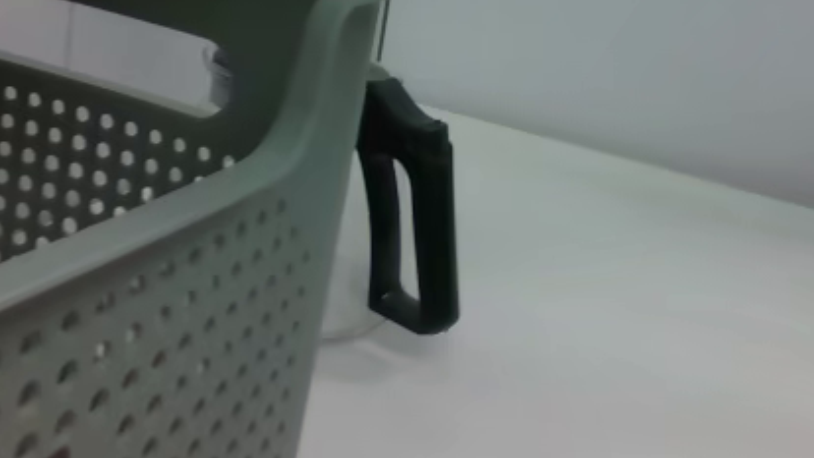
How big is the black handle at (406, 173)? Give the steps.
Real span ~ 10.5 cm
Endpoints: (400, 83), (419, 332)
Span in pixels = sqrt((419 - 400)**2 + (332 - 83)**2) = 250 px
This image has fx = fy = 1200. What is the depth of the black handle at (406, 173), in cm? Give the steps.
Distance = focal length * real span / span in pixels = 1200 * 10.5 / 250 = 50.4 cm
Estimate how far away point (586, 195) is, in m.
0.776
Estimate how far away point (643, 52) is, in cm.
87.8
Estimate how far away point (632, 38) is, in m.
0.879
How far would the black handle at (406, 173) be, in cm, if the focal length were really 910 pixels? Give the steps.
Distance = focal length * real span / span in pixels = 910 * 10.5 / 250 = 38.2 cm
